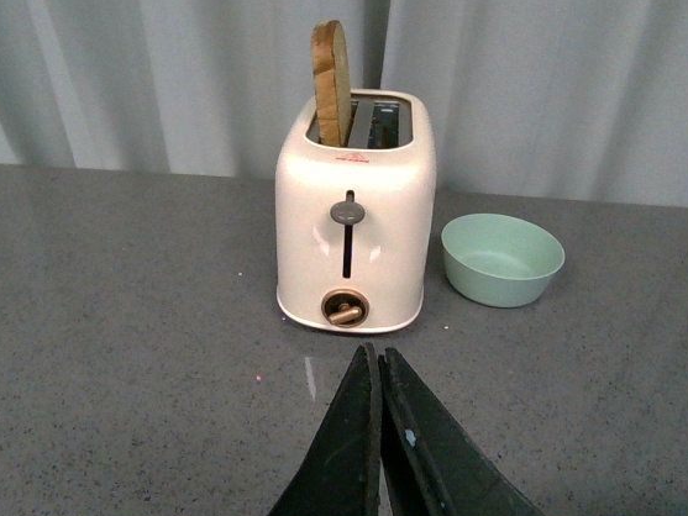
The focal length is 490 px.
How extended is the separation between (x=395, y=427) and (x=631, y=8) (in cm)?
64.5

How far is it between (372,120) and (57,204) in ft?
1.464

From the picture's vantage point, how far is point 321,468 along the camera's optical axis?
6.6 cm

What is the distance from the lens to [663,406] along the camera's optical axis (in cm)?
38.3

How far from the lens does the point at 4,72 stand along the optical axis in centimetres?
66.1

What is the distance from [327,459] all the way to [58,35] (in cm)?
70.2

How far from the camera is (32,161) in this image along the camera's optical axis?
74.4 centimetres

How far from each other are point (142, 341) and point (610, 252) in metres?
0.517

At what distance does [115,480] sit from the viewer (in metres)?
0.313

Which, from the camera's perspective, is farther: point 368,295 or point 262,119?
point 262,119

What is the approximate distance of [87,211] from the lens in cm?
62.4

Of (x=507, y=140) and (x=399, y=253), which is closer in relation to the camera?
(x=399, y=253)

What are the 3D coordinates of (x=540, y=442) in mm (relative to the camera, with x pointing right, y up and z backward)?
(139, -131, -351)

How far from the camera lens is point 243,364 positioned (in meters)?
0.405

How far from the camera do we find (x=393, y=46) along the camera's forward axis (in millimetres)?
577

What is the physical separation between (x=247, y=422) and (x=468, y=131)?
0.478 metres

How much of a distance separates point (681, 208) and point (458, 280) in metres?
0.417

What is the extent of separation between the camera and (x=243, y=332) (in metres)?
0.438

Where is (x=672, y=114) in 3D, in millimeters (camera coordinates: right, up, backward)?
(403, 177, -612)

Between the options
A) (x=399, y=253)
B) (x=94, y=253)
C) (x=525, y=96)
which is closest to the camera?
(x=399, y=253)

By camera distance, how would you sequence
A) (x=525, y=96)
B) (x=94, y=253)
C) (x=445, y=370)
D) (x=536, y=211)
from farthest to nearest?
(x=536, y=211) > (x=525, y=96) > (x=94, y=253) > (x=445, y=370)

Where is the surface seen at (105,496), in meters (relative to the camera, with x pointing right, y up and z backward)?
(-0.151, -0.151, -0.304)
